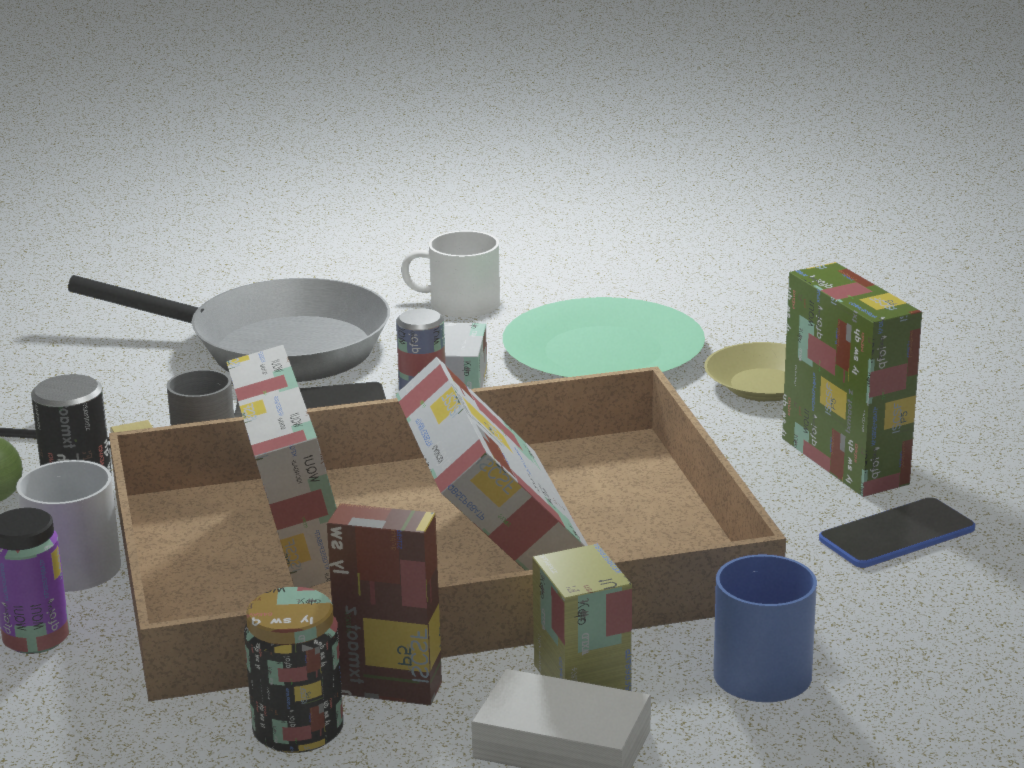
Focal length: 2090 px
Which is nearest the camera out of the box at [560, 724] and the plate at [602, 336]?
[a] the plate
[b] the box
b

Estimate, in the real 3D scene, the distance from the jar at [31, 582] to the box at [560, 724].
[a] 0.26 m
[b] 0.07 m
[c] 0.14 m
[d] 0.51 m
d

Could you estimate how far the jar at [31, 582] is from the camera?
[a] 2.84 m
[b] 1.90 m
b

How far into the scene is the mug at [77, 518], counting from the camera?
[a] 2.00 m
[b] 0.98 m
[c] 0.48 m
a

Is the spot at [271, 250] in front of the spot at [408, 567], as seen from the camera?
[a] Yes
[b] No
b

